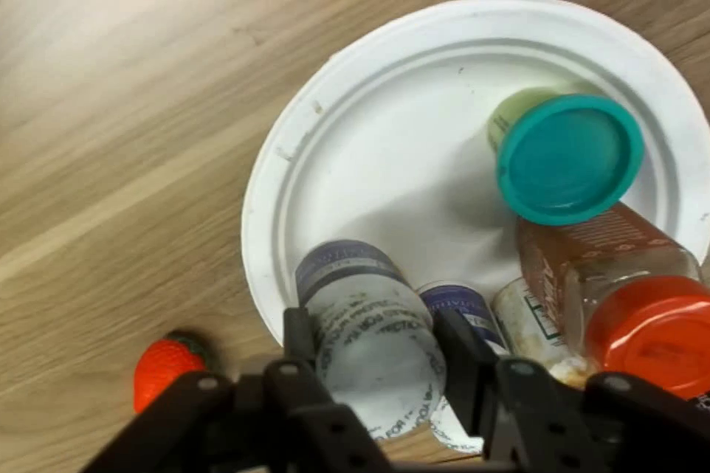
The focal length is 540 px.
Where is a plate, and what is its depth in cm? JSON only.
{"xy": [373, 174], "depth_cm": 26.9}
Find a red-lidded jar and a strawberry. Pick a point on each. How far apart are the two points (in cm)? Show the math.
Red-lidded jar: pixel (642, 319), depth: about 17.5 cm
Strawberry: pixel (173, 356), depth: about 29.9 cm
Offset across the image: about 17.8 cm
Depth offset = 29.9 - 17.5 = 12.4 cm
Straight-line distance = sqrt(offset across the image^2 + depth offset^2) = sqrt(17.8^2 + 12.4^2) = 21.7 cm
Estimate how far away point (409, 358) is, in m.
0.151
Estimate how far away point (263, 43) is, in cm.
24.9
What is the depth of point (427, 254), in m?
0.287
